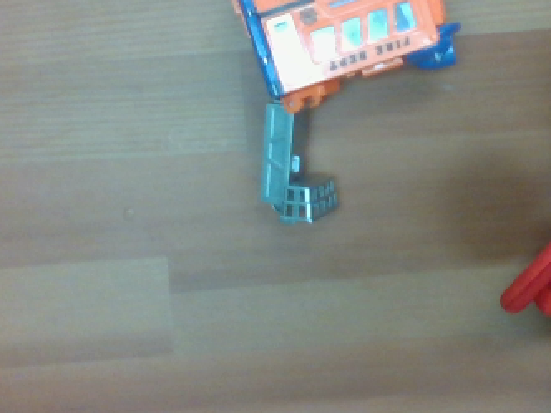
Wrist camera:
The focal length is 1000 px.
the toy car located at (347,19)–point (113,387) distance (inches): 7.0
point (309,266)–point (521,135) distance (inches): 4.0
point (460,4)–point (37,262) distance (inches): 8.0
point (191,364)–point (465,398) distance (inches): 4.4
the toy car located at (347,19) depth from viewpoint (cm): 37.0
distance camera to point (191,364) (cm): 41.7
